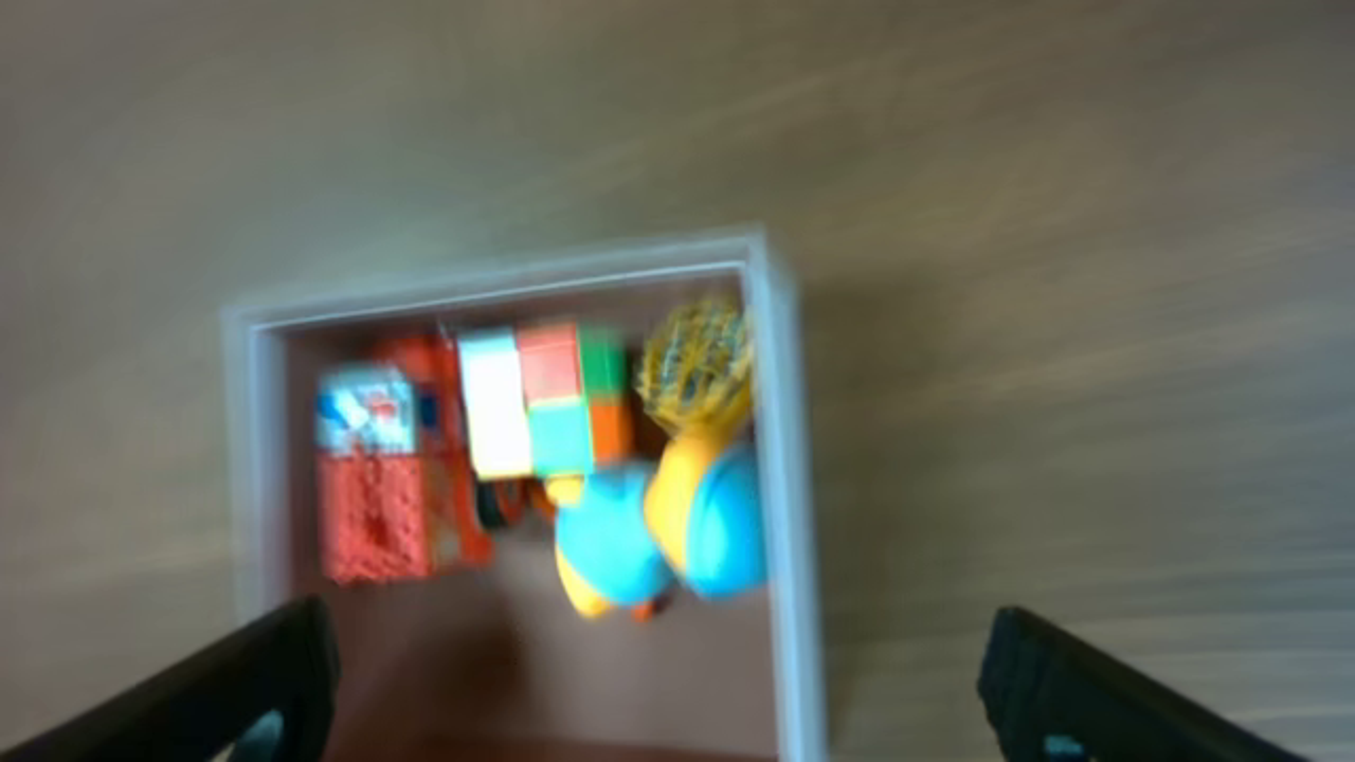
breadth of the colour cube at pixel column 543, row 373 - 6.0cm
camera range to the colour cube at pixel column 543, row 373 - 25.1cm
